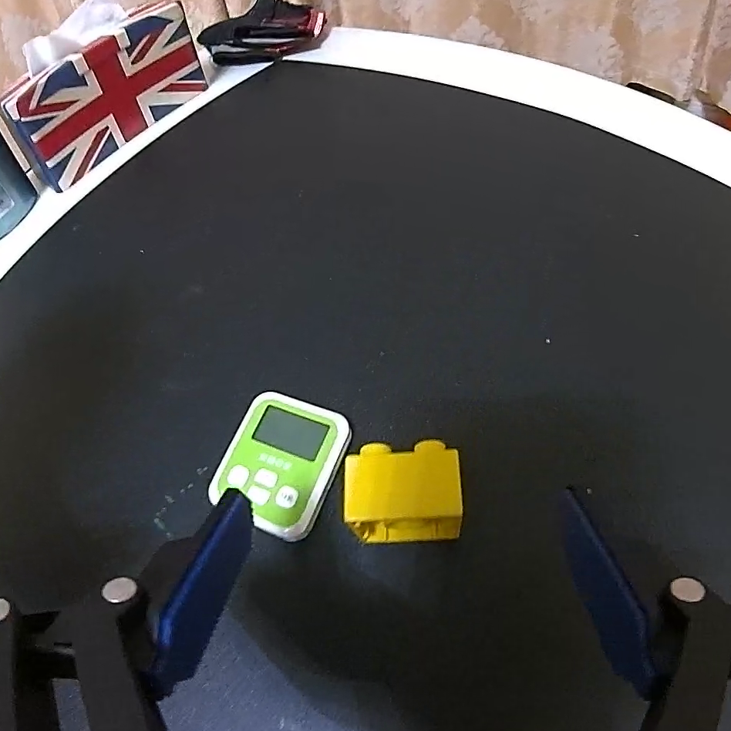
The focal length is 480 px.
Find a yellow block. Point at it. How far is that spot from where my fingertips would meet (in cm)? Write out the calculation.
Where the fingertips would meet: pixel (403, 503), depth ≈ 12.9 cm
Yellow block: pixel (397, 494), depth ≈ 12.4 cm
Forward = object depth - fingertip depth = 12.4 - 12.9 = -0.5 cm
Right of the fingertips ≈ -0.2 cm
Down from the fingertips ≈ -0.4 cm
Straight-line distance = √(forward² + right² + down²) = √((-0.5)² + (-0.2)² + (-0.4)²) = 0.7 cm
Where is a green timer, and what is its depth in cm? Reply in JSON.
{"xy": [285, 453], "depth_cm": 15.9}
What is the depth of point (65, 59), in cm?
23.5
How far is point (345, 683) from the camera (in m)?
0.12
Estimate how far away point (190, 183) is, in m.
0.26
